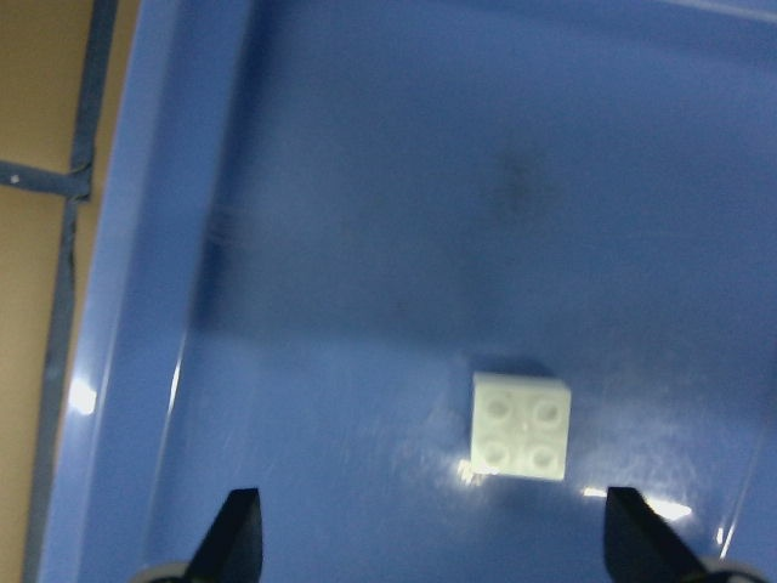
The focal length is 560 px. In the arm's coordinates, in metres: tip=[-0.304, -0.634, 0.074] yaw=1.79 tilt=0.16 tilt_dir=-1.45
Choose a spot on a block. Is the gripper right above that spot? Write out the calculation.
Block: at (519, 412)
Where the gripper would land: (450, 412)
Offset right in the picture ≈ 0.027 m
Offset up in the picture ≈ 0.007 m
Picture right, in the arm's axes = (cos(yaw), sin(yaw)) = (cos(1.79), sin(1.79)) = (-0.217, 0.976)
Picture up, in the arm's axes = (-sin(yaw), cos(yaw)) = (-0.976, -0.217)
Move = offset right × picture right + offset up × picture up = 0.027 × (-0.217, 0.976) + 0.007 × (-0.976, -0.217) = (-0.013, 0.025) m
Target = tip + move = (-0.304, -0.634) + (-0.013, 0.025) = (-0.317, -0.609) m
Length of the move = √((-0.013)² + 0.025²) = 0.028 m
Lined up (within 0.02 m)? 0.028 ≥ 0.02, so no
